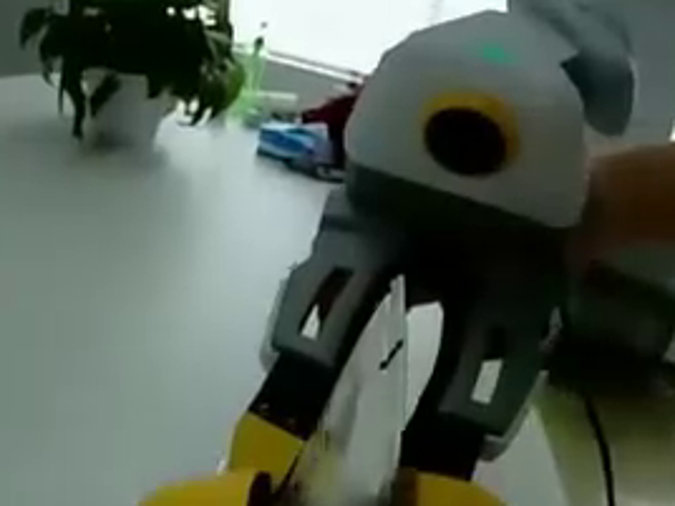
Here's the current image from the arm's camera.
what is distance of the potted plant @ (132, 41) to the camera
About 720 mm.
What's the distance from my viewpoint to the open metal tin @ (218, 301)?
This photo doesn't show any open metal tin.
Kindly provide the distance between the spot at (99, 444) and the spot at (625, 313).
2617 mm
